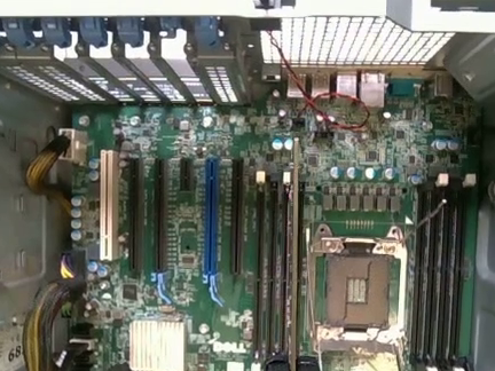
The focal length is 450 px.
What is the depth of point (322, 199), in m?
0.353
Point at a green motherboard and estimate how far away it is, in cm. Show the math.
Pixel: (256, 233)
Opposite edges: (86, 272), (475, 246)
Size in the image = sqrt((475 - 86)**2 + (272 - 246)**2) = 390 px
Physical size ~ 30.8 cm
Depth = focal length * physical size / size in the image = 450 * 30.8 / 390 = 35.5 cm
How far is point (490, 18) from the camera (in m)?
0.211
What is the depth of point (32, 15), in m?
0.207
